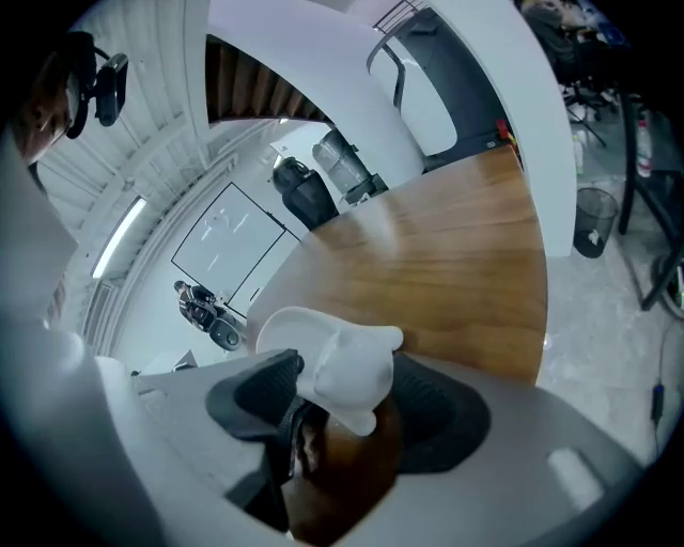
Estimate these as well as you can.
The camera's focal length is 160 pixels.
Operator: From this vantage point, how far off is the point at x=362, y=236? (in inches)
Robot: 13.0 in.
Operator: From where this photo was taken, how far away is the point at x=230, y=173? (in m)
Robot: 2.457 m.
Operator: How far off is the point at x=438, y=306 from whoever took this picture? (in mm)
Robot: 125 mm.
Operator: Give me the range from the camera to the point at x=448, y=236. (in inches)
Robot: 6.4 in.
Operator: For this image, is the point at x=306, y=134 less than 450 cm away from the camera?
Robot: Yep.
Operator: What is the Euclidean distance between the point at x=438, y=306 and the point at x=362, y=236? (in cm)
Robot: 23.4 cm.
